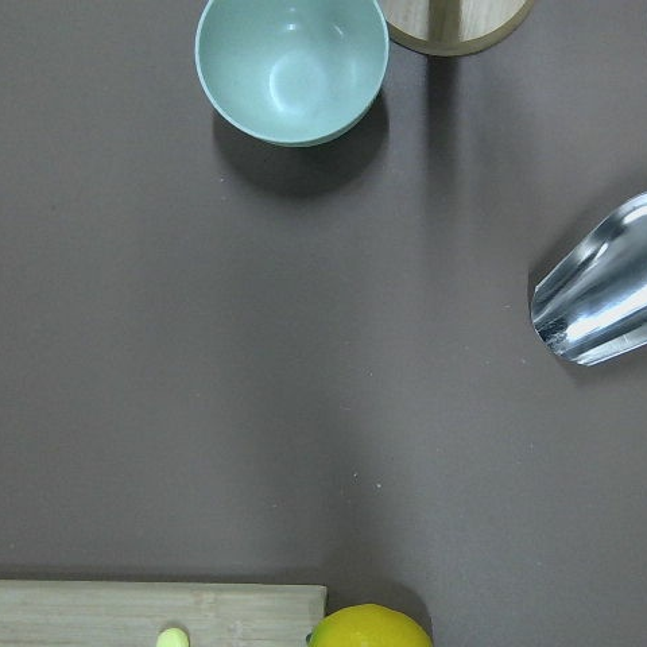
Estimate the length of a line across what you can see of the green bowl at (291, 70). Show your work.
Real span ≈ 12.9 cm
Edge pixels: (198, 72), (384, 72)
Span in pixels = 384 - 198 = 186 px
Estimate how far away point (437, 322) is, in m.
0.47
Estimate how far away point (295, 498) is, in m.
0.47
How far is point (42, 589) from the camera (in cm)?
44.9
